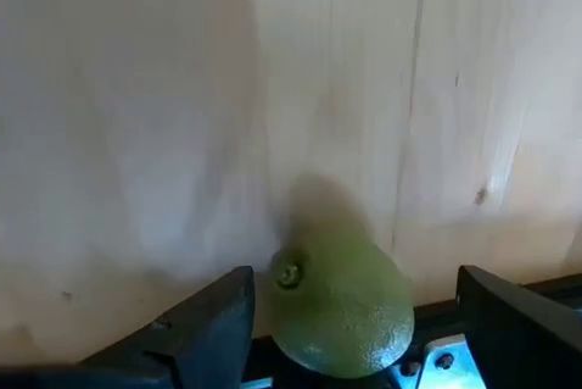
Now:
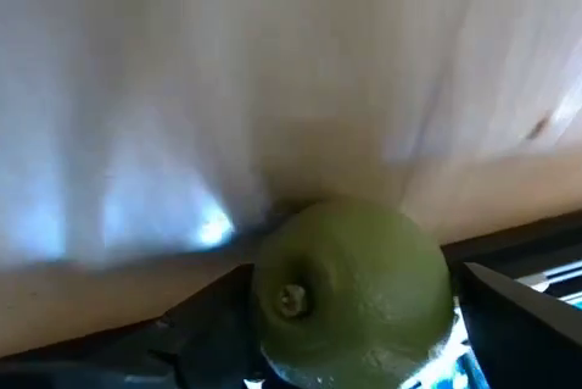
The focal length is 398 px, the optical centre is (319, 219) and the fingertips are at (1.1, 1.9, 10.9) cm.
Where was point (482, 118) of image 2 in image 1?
[438, 184]
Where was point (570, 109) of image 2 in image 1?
[499, 181]
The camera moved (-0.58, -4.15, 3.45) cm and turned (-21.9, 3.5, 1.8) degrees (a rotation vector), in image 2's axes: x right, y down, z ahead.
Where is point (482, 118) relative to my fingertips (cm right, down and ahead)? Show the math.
In image 1: (438, 184)
Lens distortion: small
With the camera's turn undone = (438, 184) rotated by (21.9, -3.5, -1.8) degrees = (420, 15)
Parallax in y = 15 - 118 = -103 px
Pixels from centre = 15 - 219 = -204 px
Depth = (focal length * move down - pixels from centre * move ahead) / parallax = (398 * (-4.15) - (-204) * 3.45) / (-103) = (-1651.7 - (-703.8)) / (-103) = -947.9 / (-103) = 9.2 cm
Right of the camera = (x - centre x) * depth / focal length = (482 - 319) * 9.2 / 398 = 3.8 cm
Down from the camera = (y - centre y) * depth / focal length = (118 - 219) * 9.2 / 398 = -2.3 cm
From the fingertips = (right, down, depth) - fingertips = (3.8, -2.3, 9.2) - (1.1, 1.9, 10.9) = (2.7, -4.2, -1.7) cm
Between the fingers? no
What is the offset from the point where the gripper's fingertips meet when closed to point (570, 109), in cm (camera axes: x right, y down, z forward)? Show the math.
In image 1: (499, 181)
Lens distortion: small
With the camera's turn undone = (499, 181) rotated by (21.9, -3.5, -1.8) degrees = (486, 10)
Parallax in y = 10 - 109 = -99 px
Pixels from centre = 10 - 219 = -209 px
Depth = (focal length * move down - pixels from centre * move ahead) / parallax = (398 * (-4.15) - (-209) * 3.45) / (-99) = (-1651.7 - (-721.05)) / (-99) = -930.65 / (-99) = 9.4 cm
Right of the camera = (x - centre x) * depth / focal length = (570 - 319) * 9.4 / 398 = 5.9 cm
Down from the camera = (y - centre y) * depth / focal length = (109 - 219) * 9.4 / 398 = -2.6 cm
From the fingertips = (right, down, depth) - fingertips = (5.9, -2.6, 9.4) - (1.1, 1.9, 10.9) = (4.8, -4.5, -1.5) cm
Between the fingers? no
